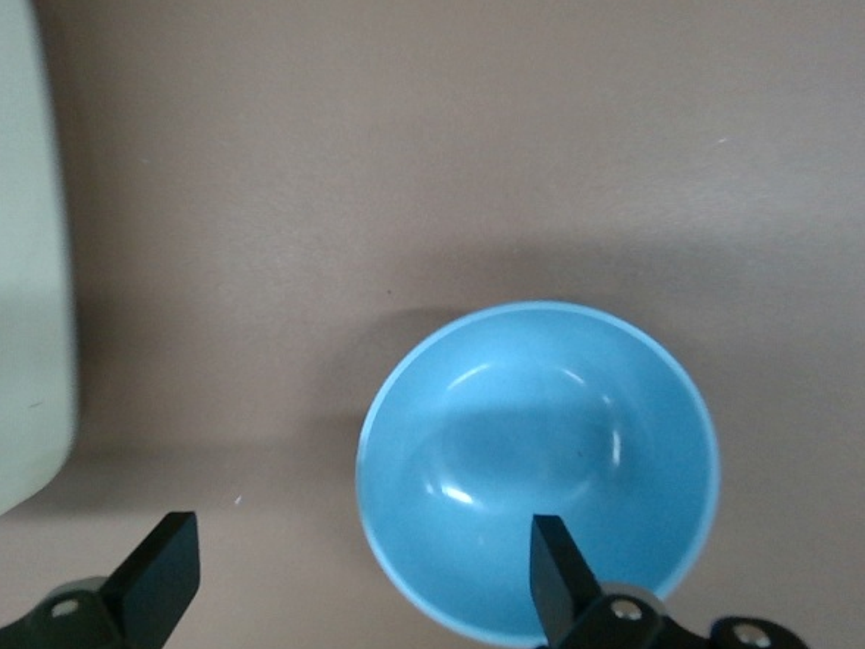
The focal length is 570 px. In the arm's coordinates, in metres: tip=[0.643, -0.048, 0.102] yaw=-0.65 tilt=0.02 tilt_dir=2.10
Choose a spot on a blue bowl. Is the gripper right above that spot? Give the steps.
Blue bowl: at (530, 408)
Spot straight below the gripper: (377, 478)
Gap right in the picture ≈ 0.066 m
Gap up in the picture ≈ 0.020 m
Picture right, in the arm's axes = (cos(yaw), sin(yaw)) = (cos(-0.65), sin(-0.65)) = (0.796, -0.605)
Picture up, in the arm's axes = (-sin(yaw), cos(yaw)) = (0.605, 0.796)
Move = gap right × picture right + gap up × picture up = 0.066 × (0.796, -0.605) + 0.020 × (0.605, 0.796) = (0.065, -0.024) m
Goal = tip + move = (0.643, -0.048) + (0.065, -0.024) = (0.708, -0.072) m
Distance to move = √(0.065² + (-0.024)²) = 0.069 m
Lined up (within 0.02 m)? 0.069 ≥ 0.02, so no
